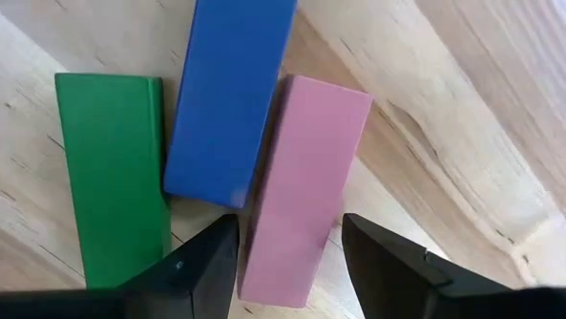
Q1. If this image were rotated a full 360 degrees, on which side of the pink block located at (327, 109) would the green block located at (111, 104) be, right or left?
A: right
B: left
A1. B

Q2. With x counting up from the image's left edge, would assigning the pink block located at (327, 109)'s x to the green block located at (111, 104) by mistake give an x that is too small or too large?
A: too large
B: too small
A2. A

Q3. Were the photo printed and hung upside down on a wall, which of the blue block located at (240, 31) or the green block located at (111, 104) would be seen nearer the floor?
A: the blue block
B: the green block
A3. A

